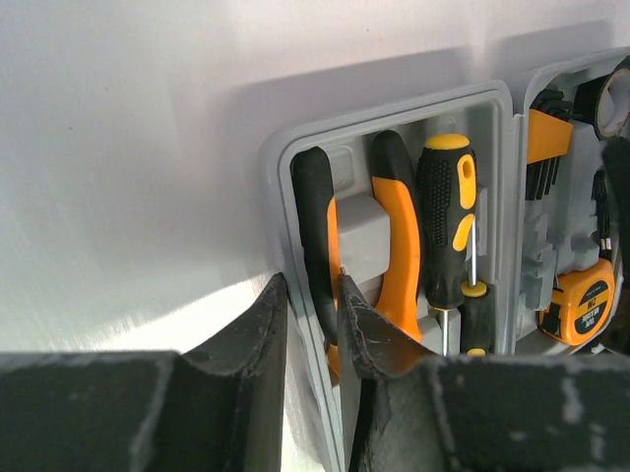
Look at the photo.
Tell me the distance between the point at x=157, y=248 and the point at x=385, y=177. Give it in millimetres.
89 mm.

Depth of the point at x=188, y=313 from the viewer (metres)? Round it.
0.15 m.

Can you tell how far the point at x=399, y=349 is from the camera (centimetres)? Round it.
8 cm.

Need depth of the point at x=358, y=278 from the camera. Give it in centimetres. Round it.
16 cm.

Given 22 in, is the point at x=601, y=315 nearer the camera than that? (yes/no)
Yes.

